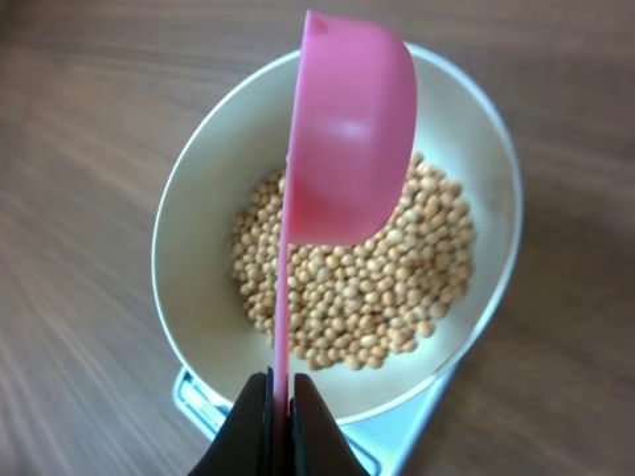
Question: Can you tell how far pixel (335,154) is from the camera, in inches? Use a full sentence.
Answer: Pixel (335,154) appears at a camera distance of 4.1 inches.

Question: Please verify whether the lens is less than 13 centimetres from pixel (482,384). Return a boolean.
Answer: False

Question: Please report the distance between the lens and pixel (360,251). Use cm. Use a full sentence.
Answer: Relative to the camera, pixel (360,251) sits at a depth of 21.8 centimetres.

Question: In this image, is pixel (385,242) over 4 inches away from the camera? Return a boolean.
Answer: True

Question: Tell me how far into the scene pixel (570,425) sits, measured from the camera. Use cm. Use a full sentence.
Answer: The camera sees pixel (570,425) at a depth of 20.8 centimetres.

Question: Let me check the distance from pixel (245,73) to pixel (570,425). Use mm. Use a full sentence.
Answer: The distance separating pixel (245,73) and pixel (570,425) is roughly 333 millimetres.

